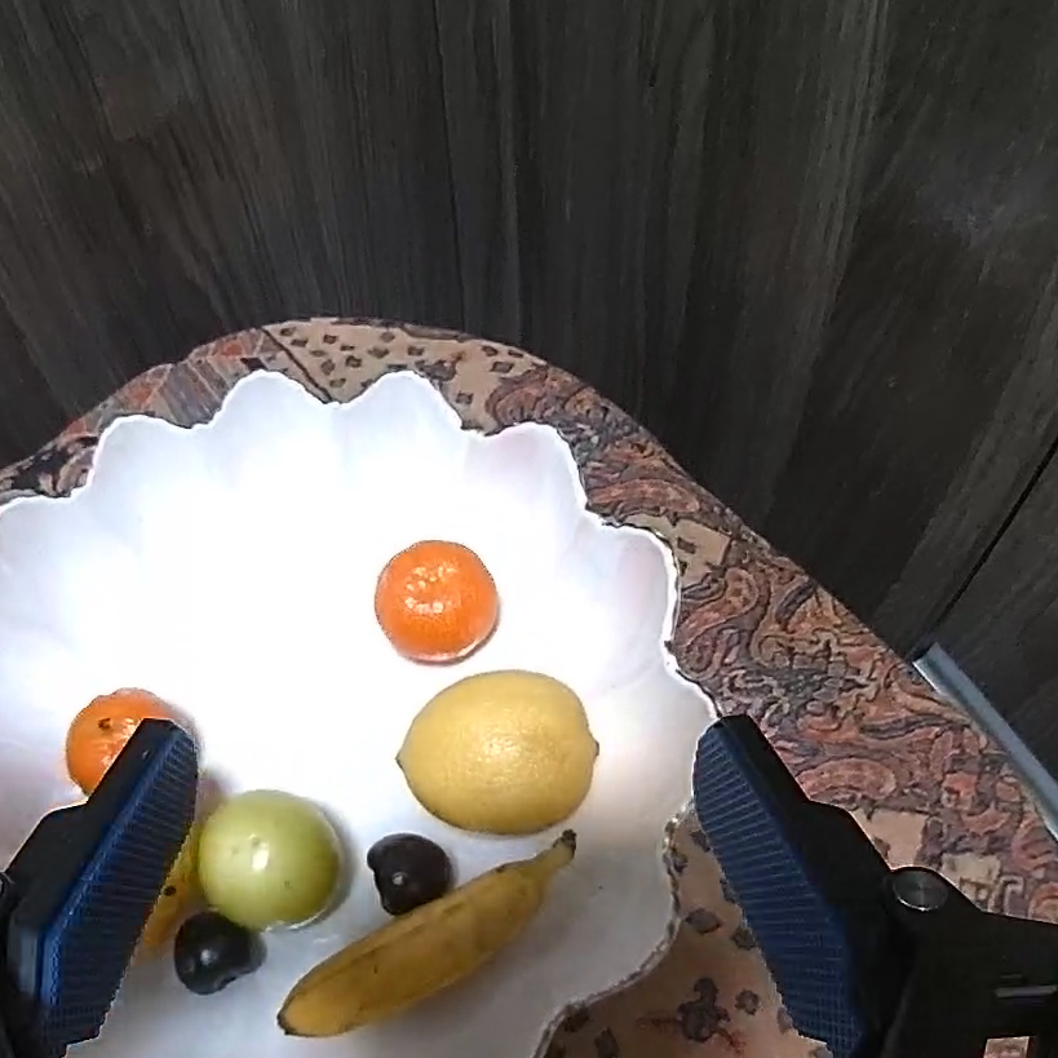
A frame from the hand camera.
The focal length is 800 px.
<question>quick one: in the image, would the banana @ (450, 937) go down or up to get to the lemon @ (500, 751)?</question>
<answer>Up</answer>
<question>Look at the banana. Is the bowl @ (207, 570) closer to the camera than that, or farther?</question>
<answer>Farther</answer>
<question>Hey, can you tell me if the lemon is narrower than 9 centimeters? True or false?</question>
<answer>True</answer>
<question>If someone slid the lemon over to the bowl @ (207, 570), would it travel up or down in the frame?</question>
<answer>Up</answer>
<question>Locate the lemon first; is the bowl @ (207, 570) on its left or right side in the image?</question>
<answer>Left</answer>
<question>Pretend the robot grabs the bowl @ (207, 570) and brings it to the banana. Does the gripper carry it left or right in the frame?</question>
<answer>Right</answer>
